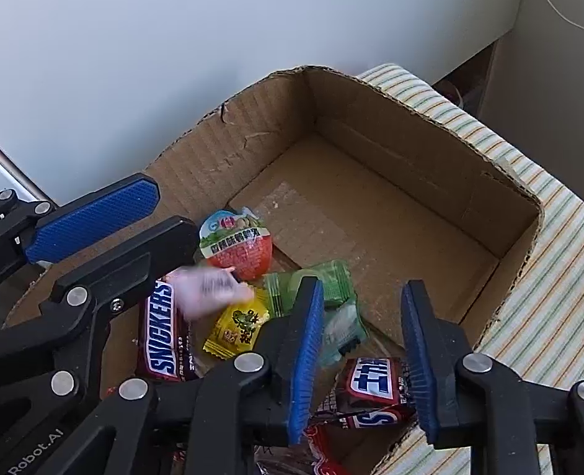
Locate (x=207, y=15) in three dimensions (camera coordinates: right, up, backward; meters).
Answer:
(-0.056, 0.131, -0.200)

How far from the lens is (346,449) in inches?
6.41

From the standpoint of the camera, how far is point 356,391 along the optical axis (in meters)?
0.124

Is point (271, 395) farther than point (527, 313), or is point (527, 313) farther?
point (527, 313)

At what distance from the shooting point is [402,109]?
176mm

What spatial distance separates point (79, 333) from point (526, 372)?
0.645 feet

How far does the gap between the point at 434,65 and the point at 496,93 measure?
0.260m

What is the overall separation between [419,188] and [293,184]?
3.01 inches

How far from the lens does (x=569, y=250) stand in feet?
0.601

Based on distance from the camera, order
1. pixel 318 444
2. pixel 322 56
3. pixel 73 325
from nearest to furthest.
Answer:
pixel 73 325 → pixel 318 444 → pixel 322 56

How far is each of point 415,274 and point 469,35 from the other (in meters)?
0.372

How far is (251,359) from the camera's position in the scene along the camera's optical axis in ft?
0.277

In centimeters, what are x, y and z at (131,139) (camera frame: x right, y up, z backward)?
(-10.7, 6.0, -23.0)

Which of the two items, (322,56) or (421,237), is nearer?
(421,237)

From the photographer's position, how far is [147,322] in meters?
0.190

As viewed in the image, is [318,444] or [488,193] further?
[488,193]

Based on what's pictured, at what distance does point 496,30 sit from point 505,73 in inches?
4.74

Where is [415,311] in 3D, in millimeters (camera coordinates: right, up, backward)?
(32, -20, -97)

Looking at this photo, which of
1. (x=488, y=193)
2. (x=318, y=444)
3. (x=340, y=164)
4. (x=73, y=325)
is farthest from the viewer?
(x=340, y=164)

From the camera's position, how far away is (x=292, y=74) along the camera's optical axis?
0.207 m

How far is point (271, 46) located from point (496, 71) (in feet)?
1.599

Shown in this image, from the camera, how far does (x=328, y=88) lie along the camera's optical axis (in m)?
0.208

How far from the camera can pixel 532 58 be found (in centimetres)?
45.4
